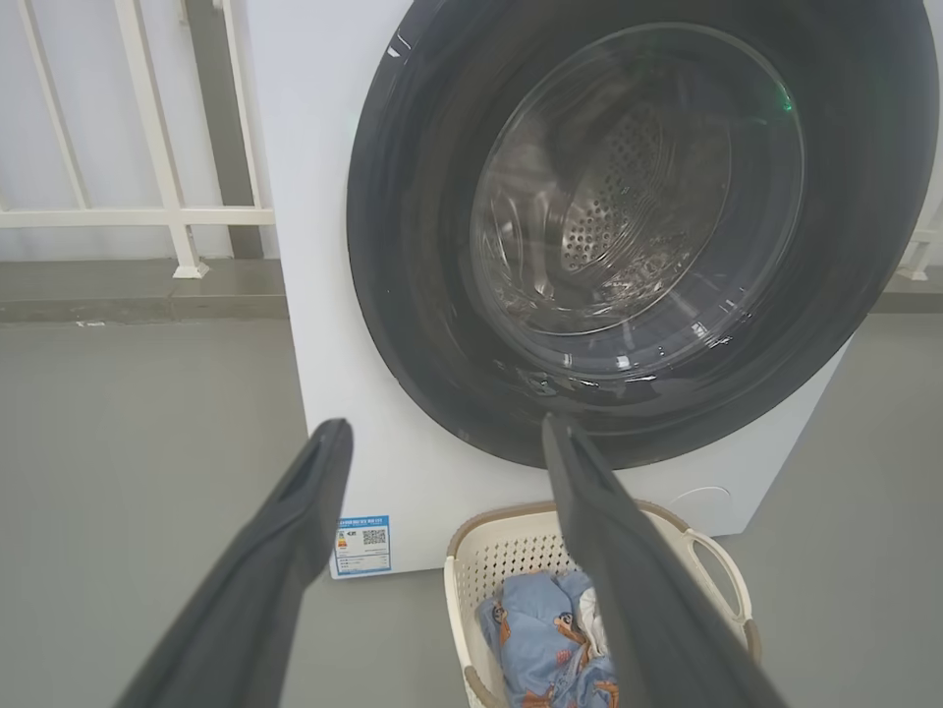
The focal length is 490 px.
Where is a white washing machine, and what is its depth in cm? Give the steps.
Pixel: (599, 185)
Edge pixels: (286, 291), (912, 229)
Size in pixels = √((912 − 286)² + (291 − 229)²) = 629 px
Real size ≈ 51.8 cm
Distance from the camera = focal length × real size ÷ size in pixels = 490 × 51.8 ÷ 629 = 40.4 cm
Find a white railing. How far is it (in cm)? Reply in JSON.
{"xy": [171, 214], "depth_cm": 104.6}
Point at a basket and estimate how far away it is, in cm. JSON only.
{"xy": [507, 544], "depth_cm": 56.0}
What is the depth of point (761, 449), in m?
0.587
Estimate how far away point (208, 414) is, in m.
0.843
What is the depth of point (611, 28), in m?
0.329
